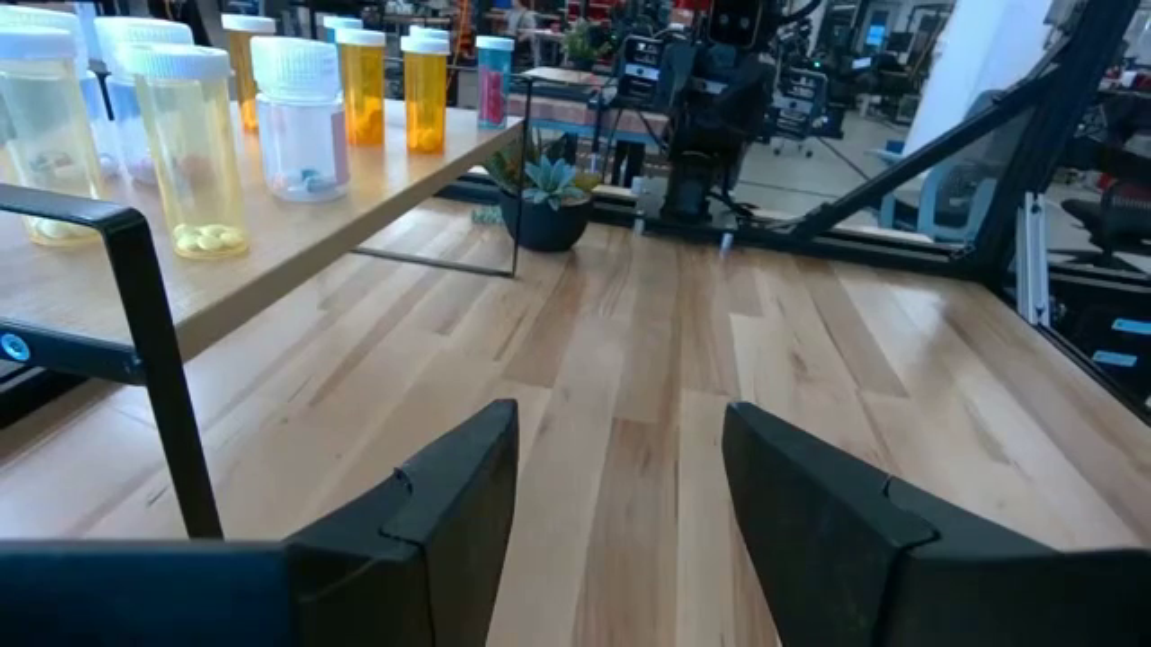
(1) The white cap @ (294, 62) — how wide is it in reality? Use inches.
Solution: 0.9
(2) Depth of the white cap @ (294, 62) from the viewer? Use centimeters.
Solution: 22.1
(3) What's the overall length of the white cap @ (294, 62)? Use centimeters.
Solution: 3.1
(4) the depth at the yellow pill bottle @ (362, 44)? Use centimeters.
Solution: 32.0
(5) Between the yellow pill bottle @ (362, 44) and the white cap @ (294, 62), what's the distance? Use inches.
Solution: 4.5
